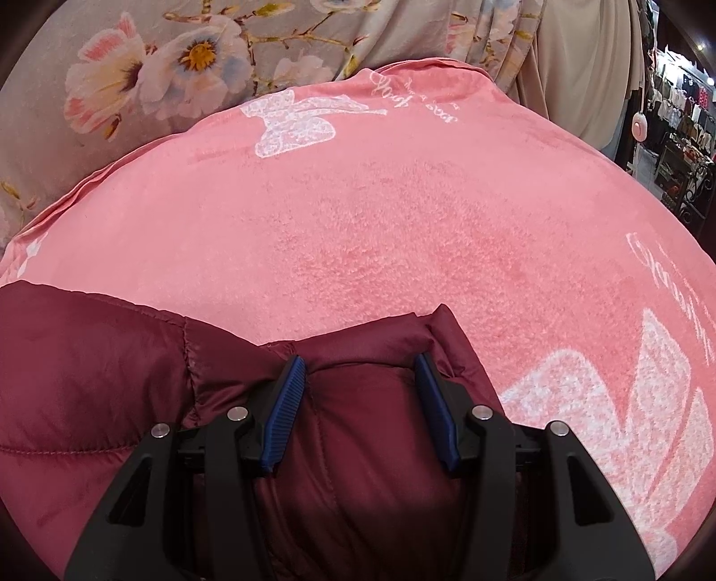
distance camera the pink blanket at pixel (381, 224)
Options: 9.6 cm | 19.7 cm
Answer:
19.7 cm
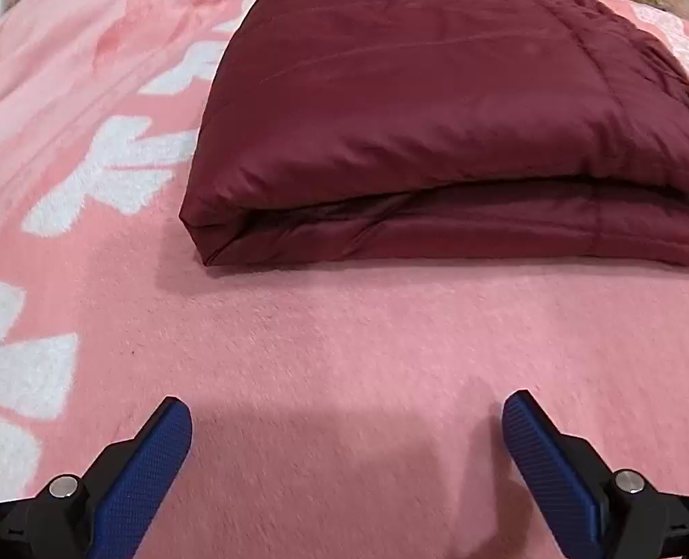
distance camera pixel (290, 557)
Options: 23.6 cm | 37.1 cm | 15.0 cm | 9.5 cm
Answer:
9.5 cm
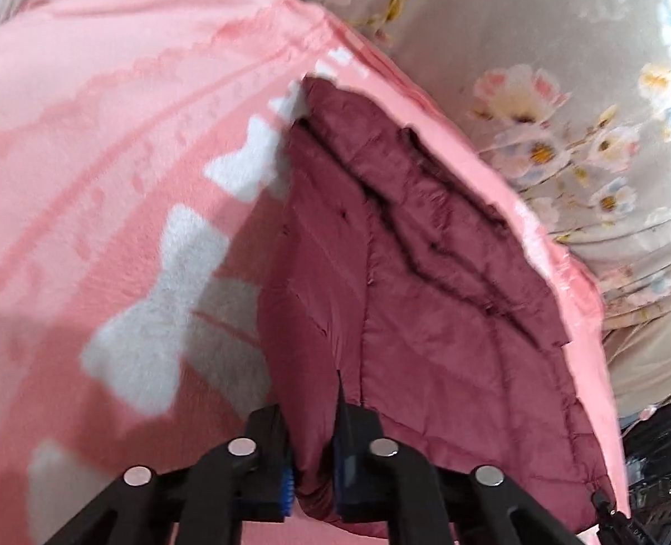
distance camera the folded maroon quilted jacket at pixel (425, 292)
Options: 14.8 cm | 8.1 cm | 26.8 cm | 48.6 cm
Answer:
26.8 cm
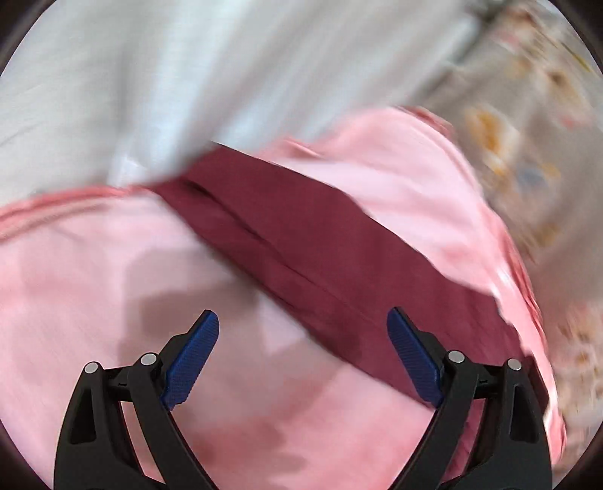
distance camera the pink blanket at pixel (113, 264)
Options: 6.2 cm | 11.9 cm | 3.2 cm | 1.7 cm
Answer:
11.9 cm
